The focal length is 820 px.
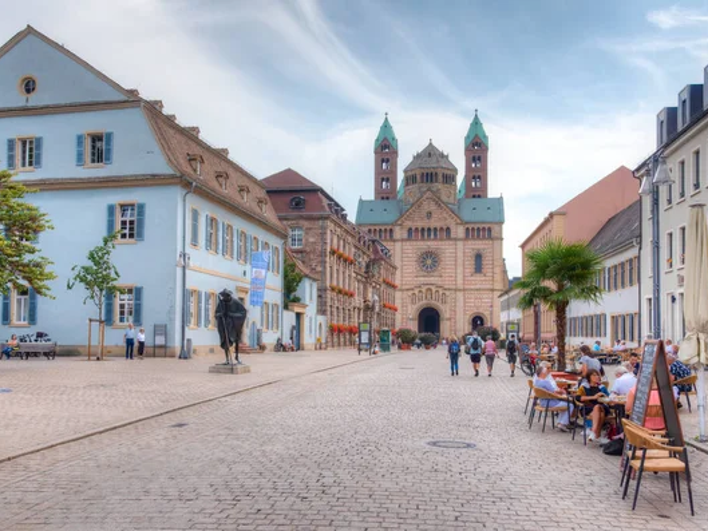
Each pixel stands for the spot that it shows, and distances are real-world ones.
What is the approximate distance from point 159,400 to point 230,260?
2648cm

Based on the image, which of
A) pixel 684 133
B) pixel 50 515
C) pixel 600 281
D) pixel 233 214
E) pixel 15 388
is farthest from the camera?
pixel 600 281

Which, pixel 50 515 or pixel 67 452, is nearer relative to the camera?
pixel 50 515

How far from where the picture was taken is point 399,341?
77191mm

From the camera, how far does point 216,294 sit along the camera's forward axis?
4047cm

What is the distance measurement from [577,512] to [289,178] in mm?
61596

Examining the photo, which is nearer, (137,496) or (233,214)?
(137,496)

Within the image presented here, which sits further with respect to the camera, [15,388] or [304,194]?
[304,194]

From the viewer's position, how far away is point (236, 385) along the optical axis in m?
20.9

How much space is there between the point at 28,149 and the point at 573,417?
30.8 meters

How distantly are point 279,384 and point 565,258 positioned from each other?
30.8ft

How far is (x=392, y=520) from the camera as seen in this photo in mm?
6778

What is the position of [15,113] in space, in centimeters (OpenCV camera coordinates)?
(-1517, -684, 3670)

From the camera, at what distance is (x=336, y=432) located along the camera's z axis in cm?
1236

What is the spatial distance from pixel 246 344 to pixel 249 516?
38760 mm

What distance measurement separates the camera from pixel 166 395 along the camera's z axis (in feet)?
58.9

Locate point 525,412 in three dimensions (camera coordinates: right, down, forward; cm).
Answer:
(324, 279, 1564)

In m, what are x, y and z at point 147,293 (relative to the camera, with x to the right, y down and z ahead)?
(-8.85, 1.21, 35.26)

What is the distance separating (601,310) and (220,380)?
3352 centimetres

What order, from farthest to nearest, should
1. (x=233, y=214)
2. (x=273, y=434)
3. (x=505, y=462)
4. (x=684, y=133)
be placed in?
(x=233, y=214)
(x=684, y=133)
(x=273, y=434)
(x=505, y=462)

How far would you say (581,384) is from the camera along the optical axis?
12.6 m

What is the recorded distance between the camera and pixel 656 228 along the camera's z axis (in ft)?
61.9

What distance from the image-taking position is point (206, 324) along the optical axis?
3863 cm
